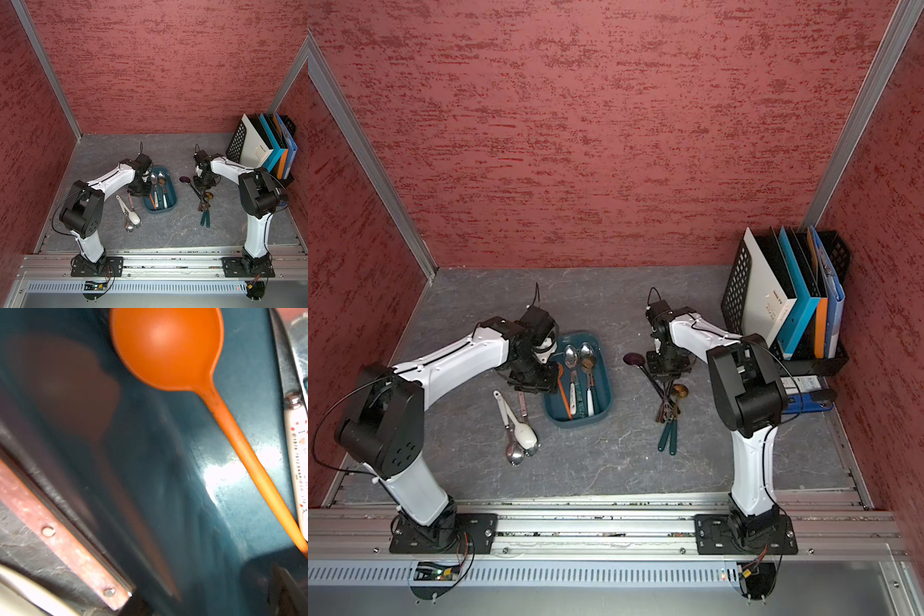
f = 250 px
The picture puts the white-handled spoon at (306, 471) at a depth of 112 mm.
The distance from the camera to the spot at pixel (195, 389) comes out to 105 mm.
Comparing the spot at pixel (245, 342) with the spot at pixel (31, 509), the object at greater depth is the spot at pixel (31, 509).
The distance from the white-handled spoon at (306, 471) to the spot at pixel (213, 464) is 48 mm.
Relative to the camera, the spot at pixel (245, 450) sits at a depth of 114 mm.
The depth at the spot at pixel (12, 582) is 160 mm.
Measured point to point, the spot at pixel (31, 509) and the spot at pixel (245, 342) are 121 mm apart.
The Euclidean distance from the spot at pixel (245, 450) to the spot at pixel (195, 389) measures 37 mm.
